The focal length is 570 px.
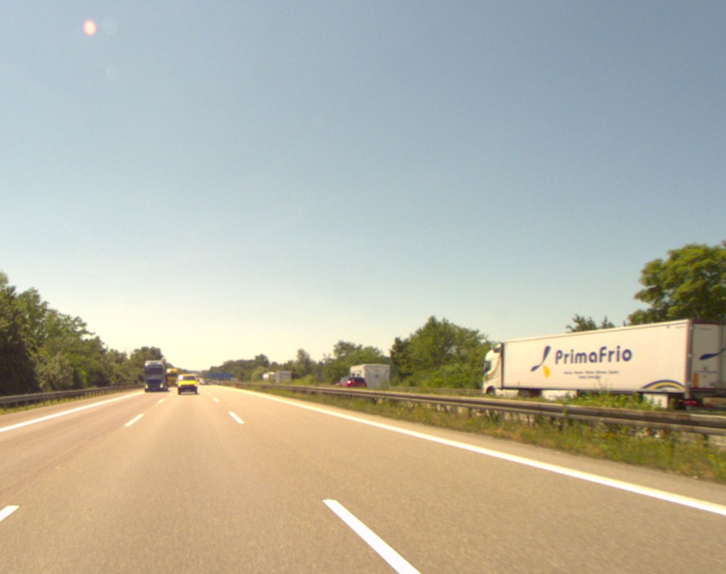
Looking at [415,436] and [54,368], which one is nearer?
[415,436]

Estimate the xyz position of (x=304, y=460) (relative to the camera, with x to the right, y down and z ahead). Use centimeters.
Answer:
(-113, 325, 1069)

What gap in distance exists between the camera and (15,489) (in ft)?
23.8

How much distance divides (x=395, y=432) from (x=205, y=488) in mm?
8914

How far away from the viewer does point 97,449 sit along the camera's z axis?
11.8 metres

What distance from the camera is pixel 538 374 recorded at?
37.1 meters

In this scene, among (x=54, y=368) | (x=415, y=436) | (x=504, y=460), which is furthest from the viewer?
(x=54, y=368)

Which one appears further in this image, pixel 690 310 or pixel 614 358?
pixel 690 310

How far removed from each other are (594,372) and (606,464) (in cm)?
2271

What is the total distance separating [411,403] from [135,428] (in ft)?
33.6

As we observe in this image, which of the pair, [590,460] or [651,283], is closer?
[590,460]

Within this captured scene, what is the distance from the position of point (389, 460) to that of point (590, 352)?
24431mm

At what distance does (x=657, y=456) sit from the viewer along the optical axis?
36.7 feet

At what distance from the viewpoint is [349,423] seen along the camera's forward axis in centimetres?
1905

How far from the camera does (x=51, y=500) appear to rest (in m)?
6.69

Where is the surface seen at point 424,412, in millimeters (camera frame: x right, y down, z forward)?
(1673, 3950, 18948)

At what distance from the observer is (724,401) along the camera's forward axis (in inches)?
1046

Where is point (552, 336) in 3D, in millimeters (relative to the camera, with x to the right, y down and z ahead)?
(9654, 3032, 36328)

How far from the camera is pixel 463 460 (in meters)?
11.4

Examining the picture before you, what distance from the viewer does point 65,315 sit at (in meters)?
66.5

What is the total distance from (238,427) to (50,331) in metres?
57.0

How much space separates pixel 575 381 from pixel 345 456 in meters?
25.0

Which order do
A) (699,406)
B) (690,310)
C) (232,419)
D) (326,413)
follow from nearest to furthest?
(232,419)
(326,413)
(699,406)
(690,310)
